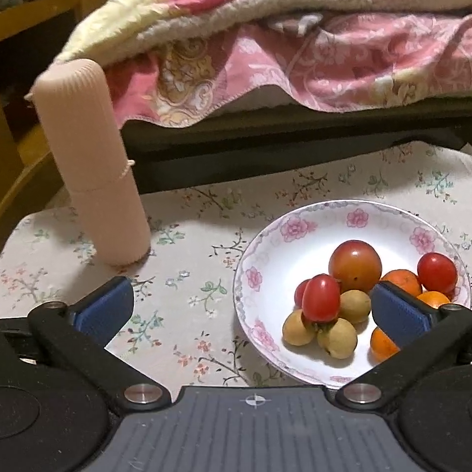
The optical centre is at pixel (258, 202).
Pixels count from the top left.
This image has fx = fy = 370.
- Give the tall pink cylinder's coordinates in the camera frame, in m, with axes x right, y down, z forward.
= (-0.131, -0.070, 0.237)
